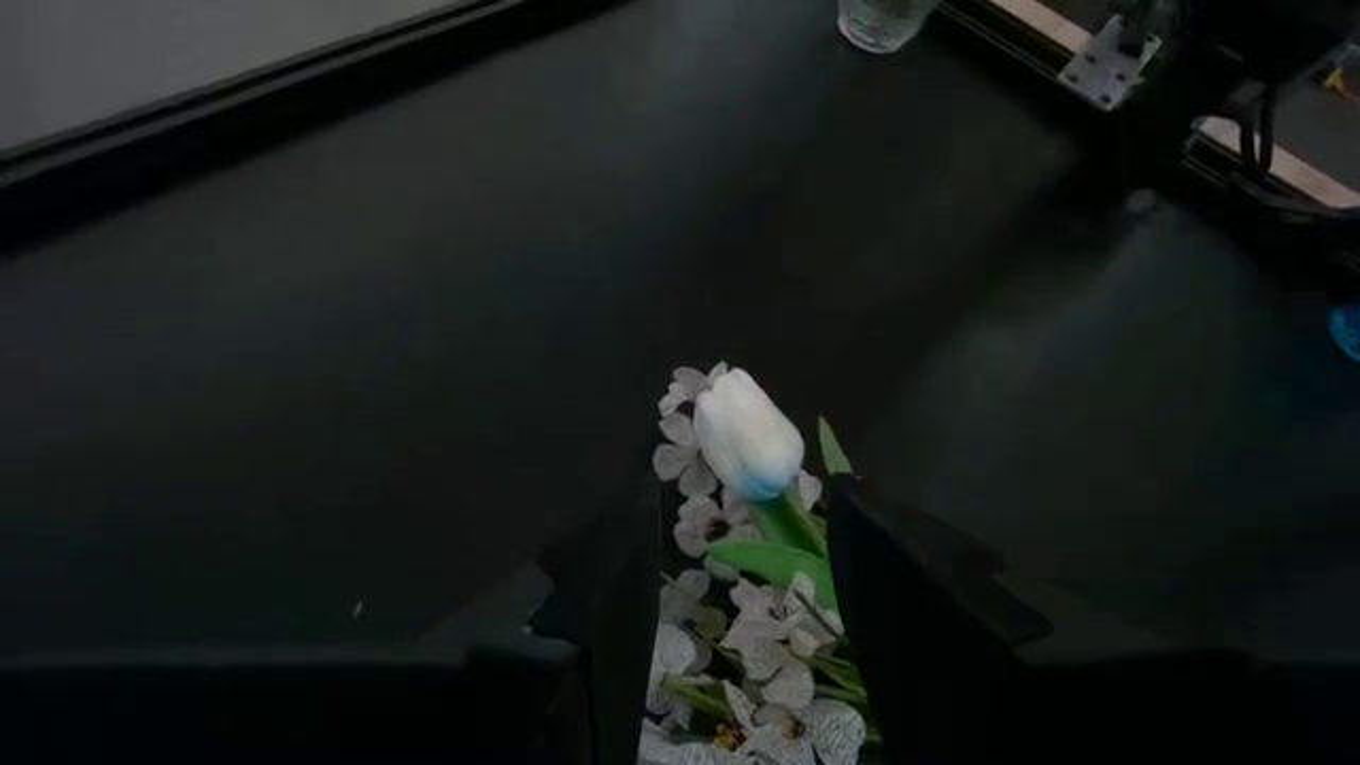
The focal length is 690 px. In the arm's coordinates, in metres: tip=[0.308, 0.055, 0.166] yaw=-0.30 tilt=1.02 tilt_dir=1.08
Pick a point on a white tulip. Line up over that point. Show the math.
White tulip: pixel (749, 434)
Going straight down, the gripper lands at: (578, 721)
Offset right in the image ≈ 0.041 m
Offset up in the image ≈ 0.082 m
Image right, in the arm's axes = (cos(yaw), sin(yaw)) = (cos(-0.30), sin(-0.30)) = (0.955, -0.296)
Image up, in the arm's axes = (-sin(yaw), cos(yaw)) = (0.296, 0.955)
Move = offset right × image right + offset up × image up = 0.041 × (0.955, -0.296) + 0.082 × (0.296, 0.955) = (0.063, 0.066) m
Target = tip + move = (0.308, 0.055) + (0.063, 0.066) = (0.371, 0.121) m
Distance to move = √(0.063² + 0.066²) = 0.091 m
Lined up to begin with (within 0.02 m)? 0.091 ≥ 0.02, so no
